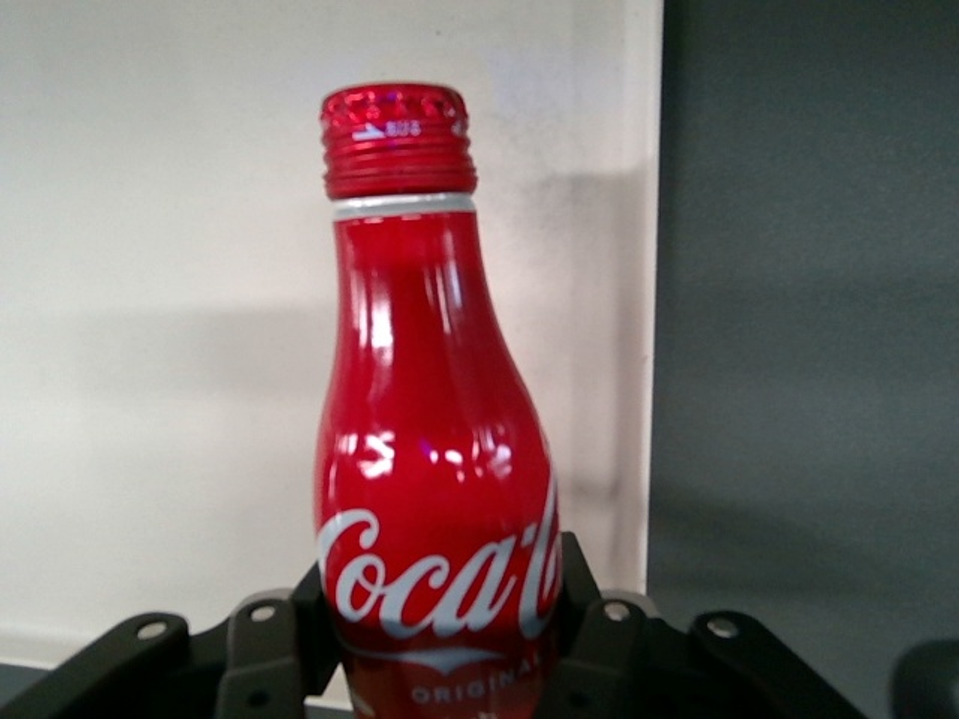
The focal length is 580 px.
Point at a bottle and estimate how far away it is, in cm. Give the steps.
Position in the image: (438, 525)
Endpoints: (327, 400), (529, 400)
Size in the image = 529 - 327 = 202 px
True size: about 3.6 cm
Depth = focal length * true size / size in the image = 580 * 3.6 / 202 = 10.3 cm
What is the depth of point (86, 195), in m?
0.215
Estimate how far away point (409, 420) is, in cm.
9.4
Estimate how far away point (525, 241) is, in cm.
18.8
